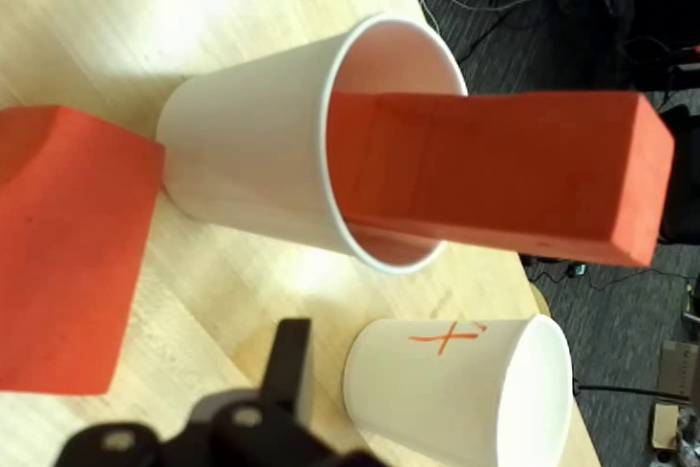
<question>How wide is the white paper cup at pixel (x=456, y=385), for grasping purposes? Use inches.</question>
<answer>approx. 2.6 in</answer>
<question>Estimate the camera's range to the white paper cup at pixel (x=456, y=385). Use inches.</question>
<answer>approx. 11.8 in</answer>
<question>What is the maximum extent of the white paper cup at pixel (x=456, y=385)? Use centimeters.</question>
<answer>approx. 10.9 cm</answer>
